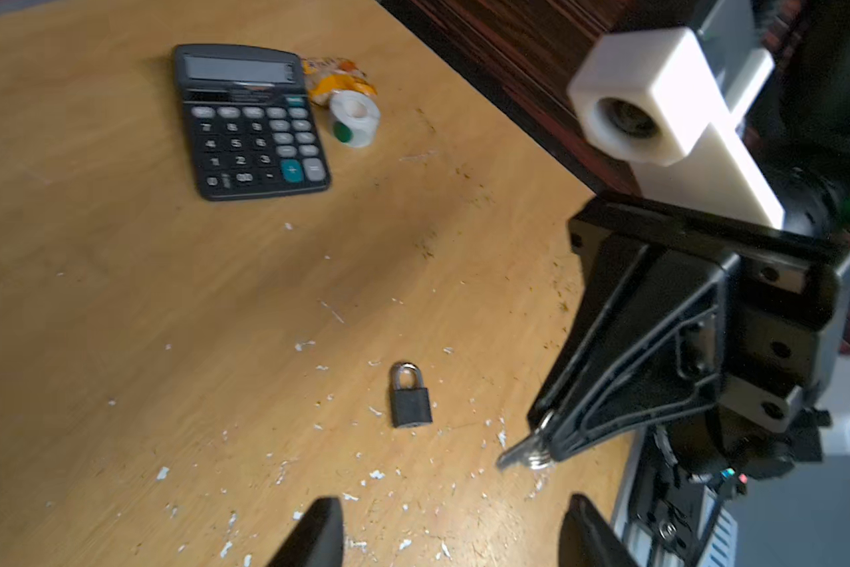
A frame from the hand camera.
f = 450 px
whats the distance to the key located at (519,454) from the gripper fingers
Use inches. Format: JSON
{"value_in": 2.9}

